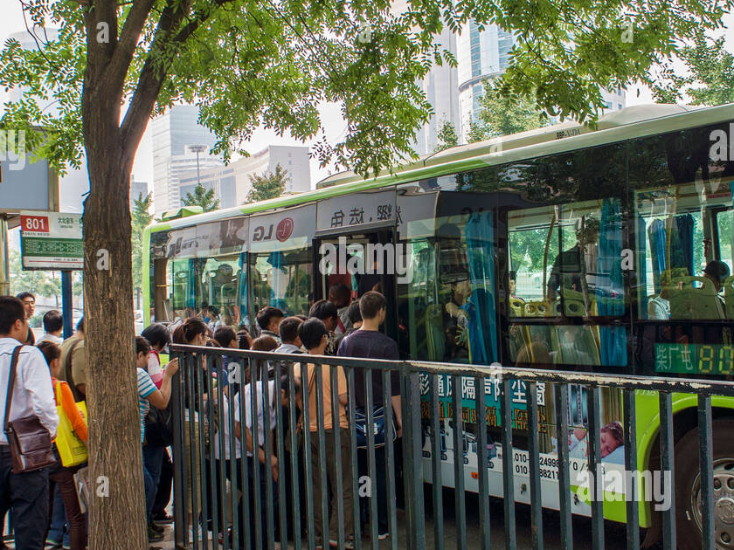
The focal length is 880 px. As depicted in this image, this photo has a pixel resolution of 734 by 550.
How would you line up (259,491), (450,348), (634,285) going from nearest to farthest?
(259,491)
(634,285)
(450,348)

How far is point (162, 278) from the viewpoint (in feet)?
50.1

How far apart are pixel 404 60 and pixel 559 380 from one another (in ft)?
15.7

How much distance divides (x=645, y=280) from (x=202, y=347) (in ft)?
10.6

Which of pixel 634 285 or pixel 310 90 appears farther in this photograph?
pixel 310 90

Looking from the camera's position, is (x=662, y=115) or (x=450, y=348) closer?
(x=662, y=115)

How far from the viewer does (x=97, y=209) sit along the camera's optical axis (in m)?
5.87

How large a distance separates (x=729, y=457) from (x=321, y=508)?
2.78 meters

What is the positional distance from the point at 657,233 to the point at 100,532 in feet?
14.3

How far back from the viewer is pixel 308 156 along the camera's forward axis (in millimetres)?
8513

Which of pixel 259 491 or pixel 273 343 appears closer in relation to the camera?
pixel 259 491

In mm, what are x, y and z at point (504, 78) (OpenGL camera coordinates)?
(1119, 1600, -7231)

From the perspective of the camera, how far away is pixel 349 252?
382 inches

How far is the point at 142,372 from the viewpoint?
6.68m

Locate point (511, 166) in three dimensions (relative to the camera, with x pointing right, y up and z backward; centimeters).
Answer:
(125, 94, -766)

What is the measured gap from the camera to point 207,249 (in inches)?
522

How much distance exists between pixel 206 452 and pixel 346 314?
3578 millimetres

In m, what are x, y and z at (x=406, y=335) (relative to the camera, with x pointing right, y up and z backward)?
(0.39, -0.60, -8.67)

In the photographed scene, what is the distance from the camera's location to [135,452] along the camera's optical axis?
5864 mm

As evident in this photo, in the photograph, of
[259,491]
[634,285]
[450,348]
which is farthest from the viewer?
[450,348]

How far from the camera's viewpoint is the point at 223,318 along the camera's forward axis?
12766mm

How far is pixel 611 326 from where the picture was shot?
665 cm

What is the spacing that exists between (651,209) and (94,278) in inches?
156
